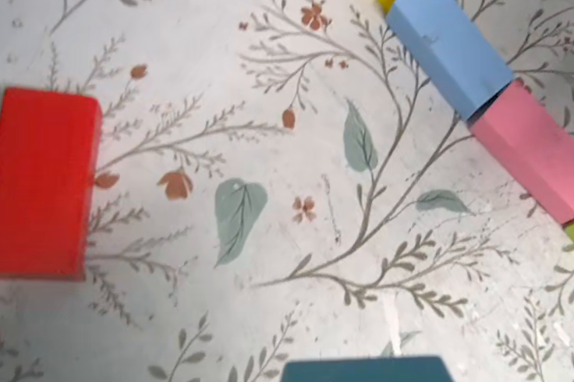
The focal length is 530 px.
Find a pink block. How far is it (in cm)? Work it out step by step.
Pixel: (515, 129)
Opposite edges: (515, 178), (565, 131)
Size in pixels = √((565 − 515)² + (178 − 131)²) = 69 px
Physical size ≈ 3.2 cm
Depth = focal length × physical size ÷ size in pixels = 530 × 3.2 ÷ 69 = 24.6 cm
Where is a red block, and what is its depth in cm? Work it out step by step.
Pixel: (37, 195)
Opposite edges: (25, 277), (47, 91)
Size in pixels = √((47 − 25)² + (277 − 91)²) = 187 px
Physical size ≈ 6.1 cm
Depth = focal length × physical size ÷ size in pixels = 530 × 6.1 ÷ 187 = 17.3 cm
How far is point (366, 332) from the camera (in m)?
0.205
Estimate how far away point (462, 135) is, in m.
0.247
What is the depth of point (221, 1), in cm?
23.1
